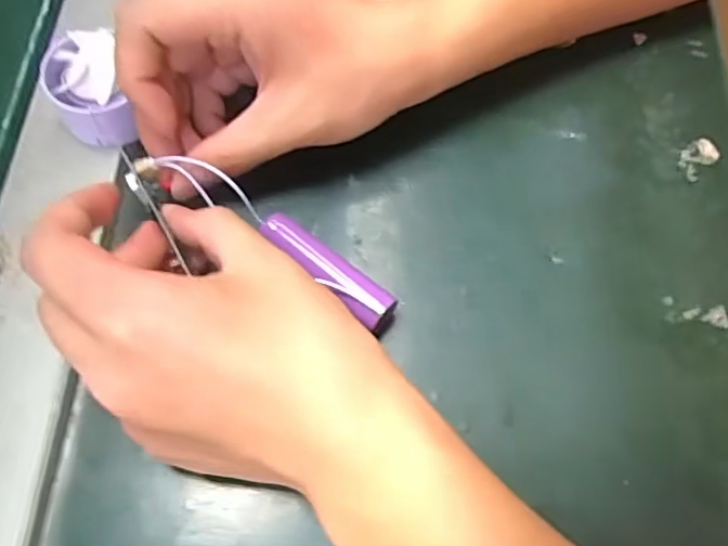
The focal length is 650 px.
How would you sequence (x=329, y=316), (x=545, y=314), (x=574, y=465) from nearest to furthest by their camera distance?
(x=329, y=316), (x=574, y=465), (x=545, y=314)

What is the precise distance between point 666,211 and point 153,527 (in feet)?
0.856

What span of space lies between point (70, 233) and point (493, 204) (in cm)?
18.2

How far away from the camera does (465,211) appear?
0.301 meters

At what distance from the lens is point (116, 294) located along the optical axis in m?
0.194

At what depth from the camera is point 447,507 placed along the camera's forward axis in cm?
19.8

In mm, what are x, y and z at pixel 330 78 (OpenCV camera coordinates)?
(-13, -79, 265)

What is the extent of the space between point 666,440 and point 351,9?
21.8 centimetres

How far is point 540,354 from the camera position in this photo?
0.275 metres

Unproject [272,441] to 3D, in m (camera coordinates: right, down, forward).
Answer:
(-0.029, 0.054, 0.207)

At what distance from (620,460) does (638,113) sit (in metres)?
0.172

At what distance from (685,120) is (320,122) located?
186 millimetres

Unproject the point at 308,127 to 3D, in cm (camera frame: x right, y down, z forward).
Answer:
(-2.3, -6.1, 27.2)

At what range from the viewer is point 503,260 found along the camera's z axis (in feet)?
0.953

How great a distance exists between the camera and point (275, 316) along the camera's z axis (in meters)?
0.208

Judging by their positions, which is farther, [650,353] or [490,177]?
[490,177]

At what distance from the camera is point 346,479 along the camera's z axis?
7.92 inches

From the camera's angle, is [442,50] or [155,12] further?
[442,50]

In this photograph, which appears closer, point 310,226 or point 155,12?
point 155,12

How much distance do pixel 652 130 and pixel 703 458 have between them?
157mm

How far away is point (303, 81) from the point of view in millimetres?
263

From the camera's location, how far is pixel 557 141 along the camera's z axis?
0.317 m

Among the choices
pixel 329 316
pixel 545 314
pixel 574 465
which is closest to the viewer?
pixel 329 316
